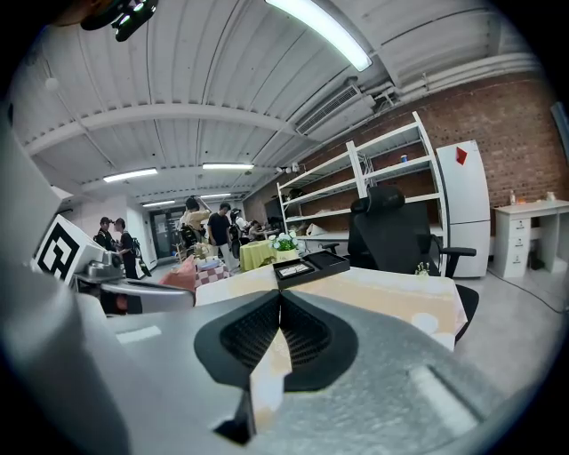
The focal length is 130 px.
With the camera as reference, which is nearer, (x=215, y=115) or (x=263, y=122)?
(x=215, y=115)

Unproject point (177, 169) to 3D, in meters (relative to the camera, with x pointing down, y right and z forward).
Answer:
(-1.387, -2.643, 2.755)

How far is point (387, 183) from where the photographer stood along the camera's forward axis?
1.812m

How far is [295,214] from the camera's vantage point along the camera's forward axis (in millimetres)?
3635

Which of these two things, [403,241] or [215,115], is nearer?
[403,241]

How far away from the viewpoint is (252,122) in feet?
6.059

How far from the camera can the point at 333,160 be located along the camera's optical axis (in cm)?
195.9

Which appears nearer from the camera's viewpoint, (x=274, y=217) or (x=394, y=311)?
(x=394, y=311)

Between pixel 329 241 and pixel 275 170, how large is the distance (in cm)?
305.0

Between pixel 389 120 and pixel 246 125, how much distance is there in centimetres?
250.9

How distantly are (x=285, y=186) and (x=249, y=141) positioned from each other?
4.279 ft

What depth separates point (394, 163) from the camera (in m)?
1.665

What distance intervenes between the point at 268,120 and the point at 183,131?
1.526m

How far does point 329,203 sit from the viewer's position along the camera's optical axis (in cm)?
286.7

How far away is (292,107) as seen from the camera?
6.041 ft

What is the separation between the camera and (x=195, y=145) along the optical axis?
223.5cm

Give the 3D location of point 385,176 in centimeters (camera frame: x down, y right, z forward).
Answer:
(-72.3, 157.3, 167.5)
